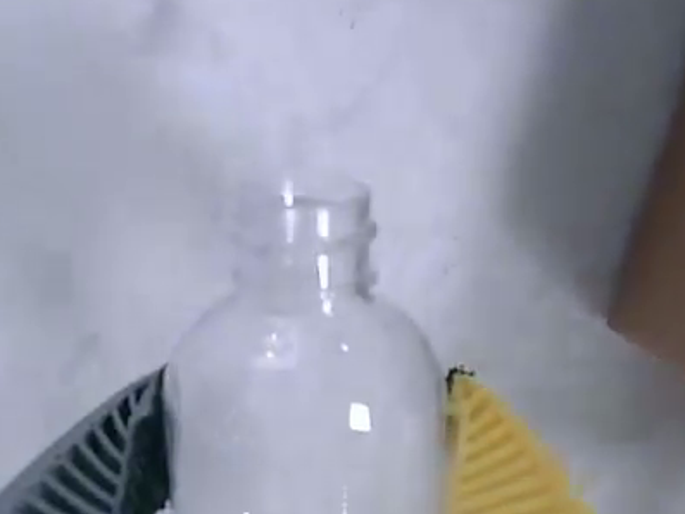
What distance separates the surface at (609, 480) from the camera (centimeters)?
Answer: Estimated at 18.1 cm.
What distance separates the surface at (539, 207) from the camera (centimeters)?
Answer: Estimated at 17.2 cm.
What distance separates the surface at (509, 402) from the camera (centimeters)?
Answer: Estimated at 17.7 cm.
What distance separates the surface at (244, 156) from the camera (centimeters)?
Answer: Estimated at 16.3 cm.
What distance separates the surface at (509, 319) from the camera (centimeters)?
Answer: Estimated at 17.4 cm.
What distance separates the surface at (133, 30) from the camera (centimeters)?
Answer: Estimated at 15.7 cm.
